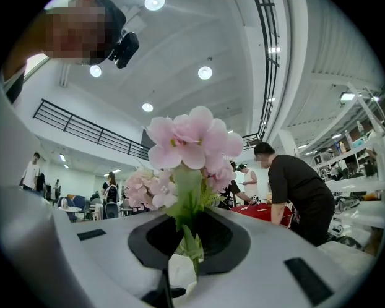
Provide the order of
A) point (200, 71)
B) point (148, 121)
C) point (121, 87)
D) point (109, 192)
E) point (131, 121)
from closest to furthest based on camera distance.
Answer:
point (109, 192) → point (200, 71) → point (121, 87) → point (131, 121) → point (148, 121)

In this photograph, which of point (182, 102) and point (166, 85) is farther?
point (182, 102)

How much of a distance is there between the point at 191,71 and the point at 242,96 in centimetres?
322.3

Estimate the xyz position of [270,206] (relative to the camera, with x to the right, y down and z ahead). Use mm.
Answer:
(1133, 758, 1000)

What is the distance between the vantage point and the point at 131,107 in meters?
4.75

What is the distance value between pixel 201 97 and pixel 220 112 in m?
1.75

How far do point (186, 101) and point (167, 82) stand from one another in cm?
155.6

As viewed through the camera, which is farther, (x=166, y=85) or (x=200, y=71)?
(x=166, y=85)

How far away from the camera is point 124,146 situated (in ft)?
13.01

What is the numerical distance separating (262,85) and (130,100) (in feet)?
22.32

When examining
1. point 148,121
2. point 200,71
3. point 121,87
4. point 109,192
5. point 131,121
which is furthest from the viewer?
point 148,121

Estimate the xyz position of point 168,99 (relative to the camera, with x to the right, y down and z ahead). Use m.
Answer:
(-1.417, -3.163, 4.956)

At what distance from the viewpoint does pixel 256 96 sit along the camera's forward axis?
3653mm

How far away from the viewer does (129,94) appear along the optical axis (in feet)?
13.34

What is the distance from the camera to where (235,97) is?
486.6cm

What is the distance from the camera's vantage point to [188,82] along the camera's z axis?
13.540 feet

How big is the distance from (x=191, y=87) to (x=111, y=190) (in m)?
5.45

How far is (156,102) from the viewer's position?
4.97m

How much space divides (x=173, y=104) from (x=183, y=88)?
1142 millimetres

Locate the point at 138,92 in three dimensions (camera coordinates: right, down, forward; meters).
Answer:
(-2.876, -3.348, 4.094)

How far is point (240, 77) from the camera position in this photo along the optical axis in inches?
144.67

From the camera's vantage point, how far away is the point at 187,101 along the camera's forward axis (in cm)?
519.0
